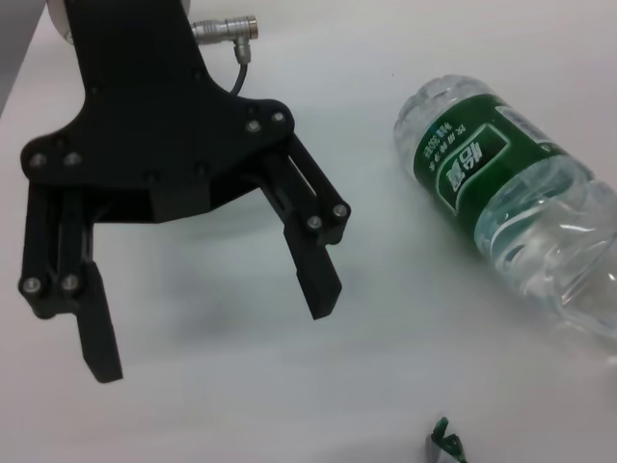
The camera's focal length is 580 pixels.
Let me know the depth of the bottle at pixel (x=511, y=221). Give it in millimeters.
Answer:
257 millimeters from the camera.
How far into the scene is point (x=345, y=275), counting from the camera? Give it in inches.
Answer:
That's 11.8 inches.
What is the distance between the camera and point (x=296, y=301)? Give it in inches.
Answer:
Around 11.5 inches.
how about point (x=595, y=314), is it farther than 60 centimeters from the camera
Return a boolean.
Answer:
false
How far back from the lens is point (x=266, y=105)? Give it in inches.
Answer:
I'd say 7.8 inches.
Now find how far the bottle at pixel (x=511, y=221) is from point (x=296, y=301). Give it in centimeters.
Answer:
It comes to 10.9 centimeters.
